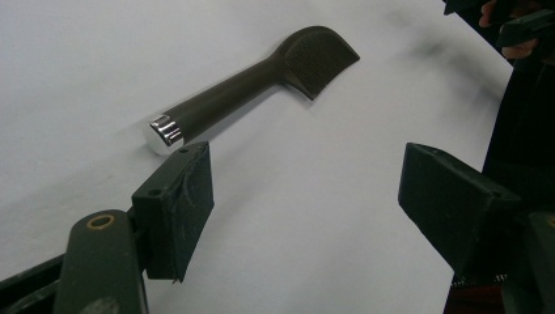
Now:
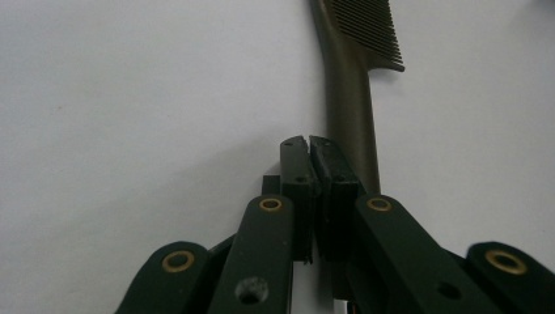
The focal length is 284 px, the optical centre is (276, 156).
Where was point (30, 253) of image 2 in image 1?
[57, 137]
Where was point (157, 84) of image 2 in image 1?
[143, 62]
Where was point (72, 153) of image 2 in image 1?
[87, 90]
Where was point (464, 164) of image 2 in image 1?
[352, 135]
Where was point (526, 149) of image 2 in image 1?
[401, 134]
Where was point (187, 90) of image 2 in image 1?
[162, 68]
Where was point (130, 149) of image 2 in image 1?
[123, 93]
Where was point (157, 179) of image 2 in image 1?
[139, 111]
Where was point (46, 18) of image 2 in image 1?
[78, 21]
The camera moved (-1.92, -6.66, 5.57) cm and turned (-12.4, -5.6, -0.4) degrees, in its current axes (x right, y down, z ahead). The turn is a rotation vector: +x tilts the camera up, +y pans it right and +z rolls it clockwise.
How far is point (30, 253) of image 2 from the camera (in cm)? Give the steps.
Match in image 1: (57, 137)
Lens distortion: small
Corrected for the turn = (57, 137) rotated by (12.4, 5.6, 0.4) degrees = (92, 75)
Disparity in y = 75 - 253 = -178 px
Pixels from centre = 75 - 156 = -81 px
Depth = (focal length · move down - pixels from centre · move ahead) / disparity = (284 · (-6.66) - (-81) · 5.57) / (-178) = (-1891.44 - (-451.17)) / (-178) = -1440.27 / (-178) = 8.1 cm
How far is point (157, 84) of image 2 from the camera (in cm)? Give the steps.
Match in image 1: (143, 62)
Lens distortion: small
Corrected for the turn = (143, 62) rotated by (12.4, 5.6, 0.4) degrees = (165, -8)
Disparity in y = -8 - 84 = -92 px
Pixels from centre = -8 - 156 = -164 px
Depth = (focal length · move down - pixels from centre · move ahead) / disparity = (284 · (-6.66) - (-164) · 5.57) / (-92) = (-1891.44 - (-913.48)) / (-92) = -977.96 / (-92) = 10.6 cm
